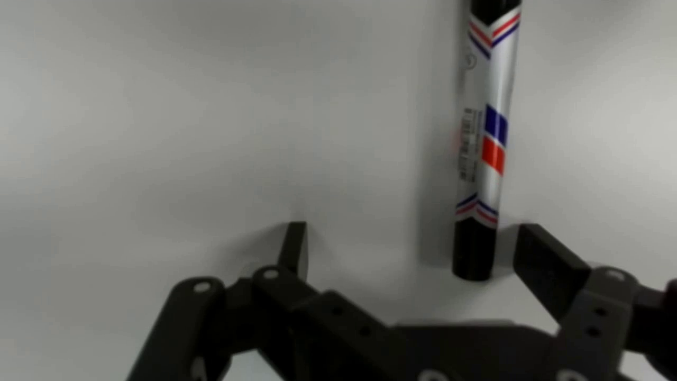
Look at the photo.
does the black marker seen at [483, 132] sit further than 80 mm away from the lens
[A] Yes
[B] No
[A] Yes
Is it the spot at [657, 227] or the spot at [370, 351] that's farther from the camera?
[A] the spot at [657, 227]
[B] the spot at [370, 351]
[A] the spot at [657, 227]
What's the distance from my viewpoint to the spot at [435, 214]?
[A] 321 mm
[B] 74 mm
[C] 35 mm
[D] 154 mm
[D] 154 mm
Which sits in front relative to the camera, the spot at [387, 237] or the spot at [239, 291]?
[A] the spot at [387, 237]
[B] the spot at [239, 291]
[B] the spot at [239, 291]
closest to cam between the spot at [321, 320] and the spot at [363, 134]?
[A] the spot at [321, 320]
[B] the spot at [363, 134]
[A] the spot at [321, 320]
